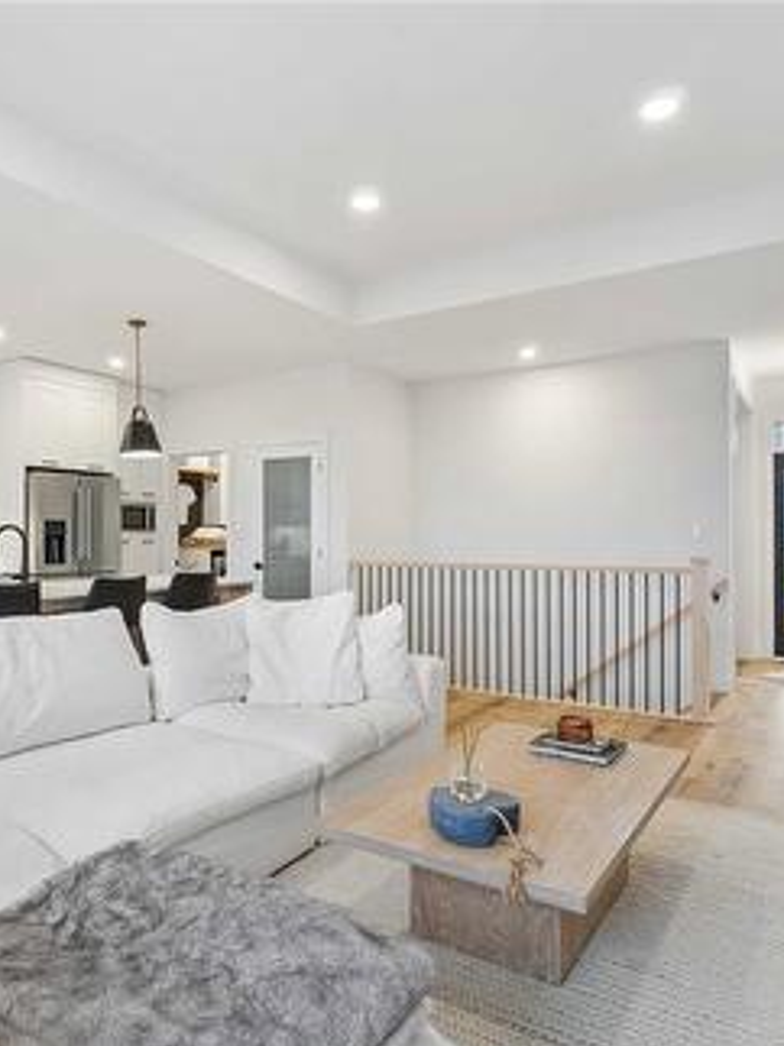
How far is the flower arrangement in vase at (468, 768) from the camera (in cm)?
205.4
